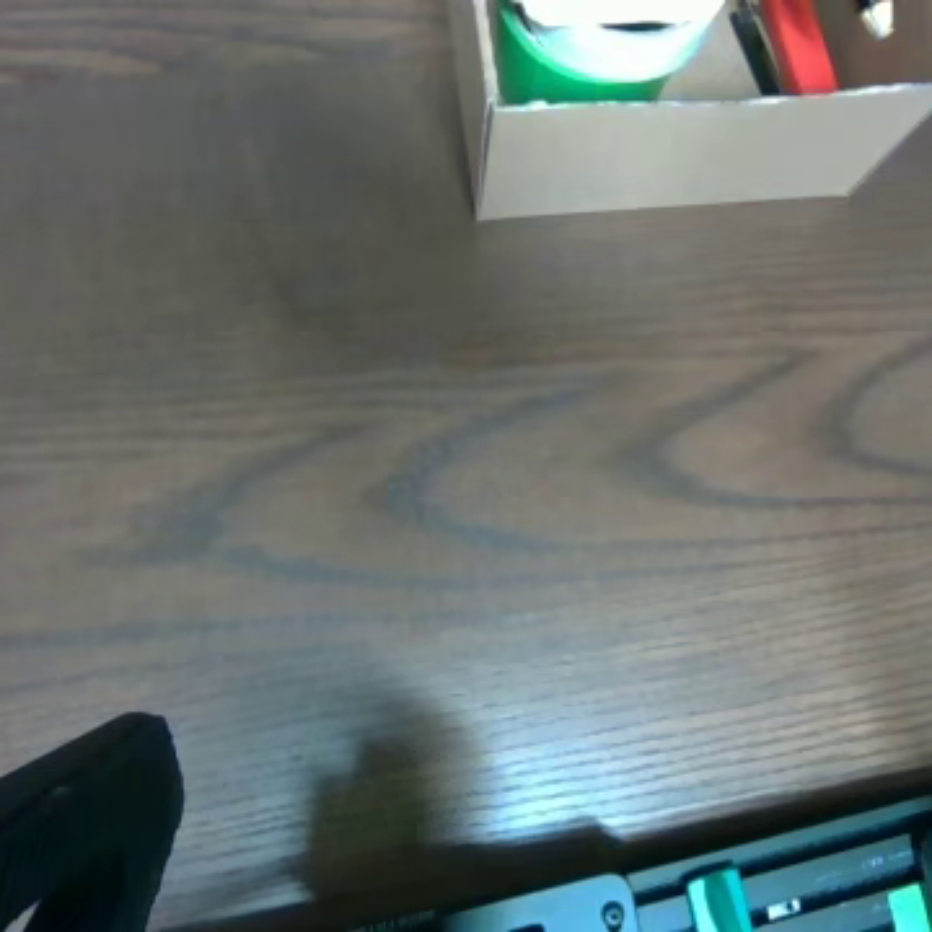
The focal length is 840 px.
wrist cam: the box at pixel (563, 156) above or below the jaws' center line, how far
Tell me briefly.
35 millimeters up.
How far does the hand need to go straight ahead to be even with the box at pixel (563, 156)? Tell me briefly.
The box at pixel (563, 156) is 292 millimeters ahead.
